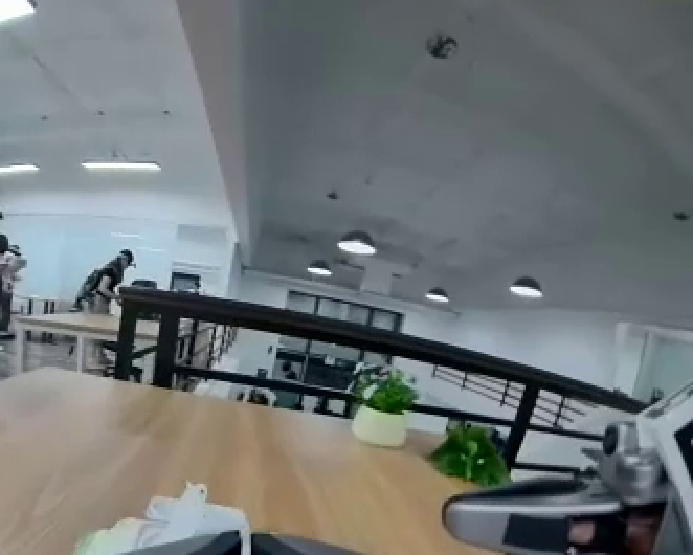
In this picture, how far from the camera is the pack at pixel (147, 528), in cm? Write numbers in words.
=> Fifteen centimetres
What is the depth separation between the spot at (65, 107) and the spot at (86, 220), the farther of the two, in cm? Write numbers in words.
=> Ninety-nine centimetres
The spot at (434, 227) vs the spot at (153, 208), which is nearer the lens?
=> The spot at (153, 208)
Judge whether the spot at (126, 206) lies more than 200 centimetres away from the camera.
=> Yes
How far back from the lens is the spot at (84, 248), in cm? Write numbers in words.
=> Four hundred thirty-two centimetres
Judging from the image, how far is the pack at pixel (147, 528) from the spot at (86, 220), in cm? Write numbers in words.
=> Six hundred two centimetres
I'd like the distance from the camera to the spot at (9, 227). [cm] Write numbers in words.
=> Three hundred sixty-eight centimetres
